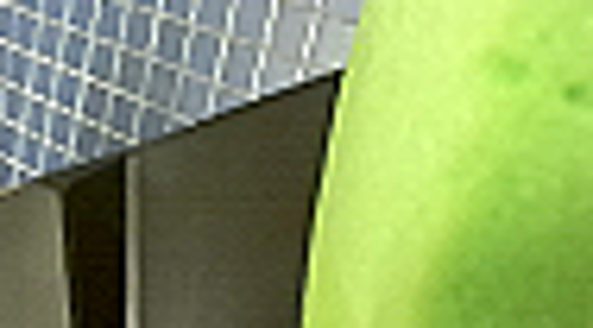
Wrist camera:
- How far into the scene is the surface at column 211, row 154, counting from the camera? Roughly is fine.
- Looks like 34 cm.
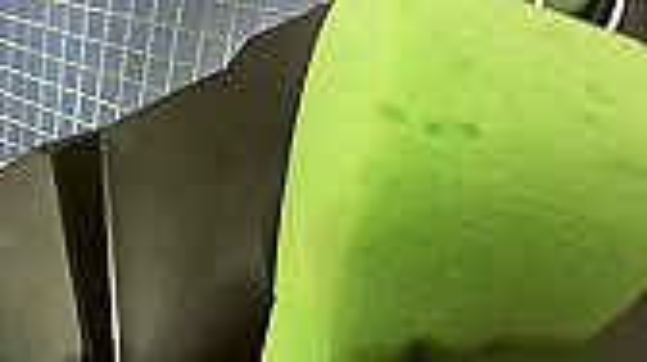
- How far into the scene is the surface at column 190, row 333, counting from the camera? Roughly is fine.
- Looks like 27 cm.
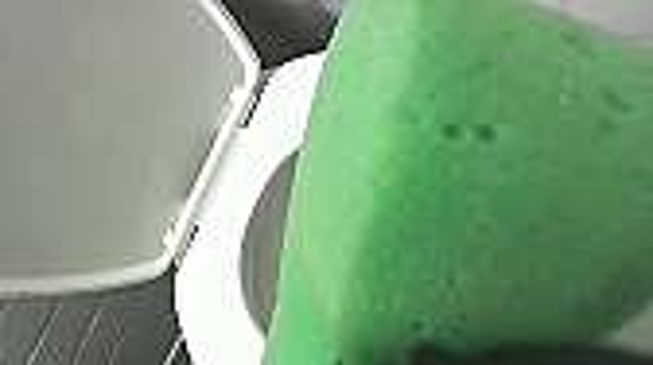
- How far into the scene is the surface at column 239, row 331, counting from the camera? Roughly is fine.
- Looks like 35 cm.
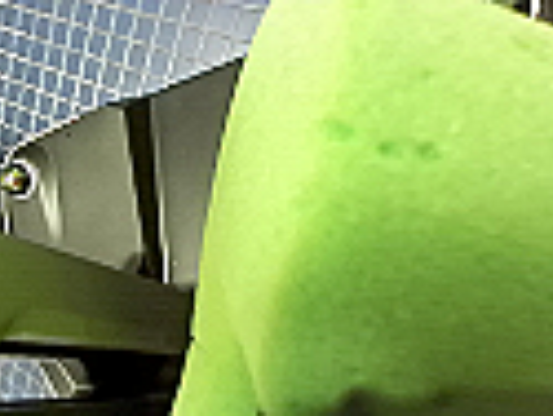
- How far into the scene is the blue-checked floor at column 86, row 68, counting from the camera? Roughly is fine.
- Looks like 77 cm.
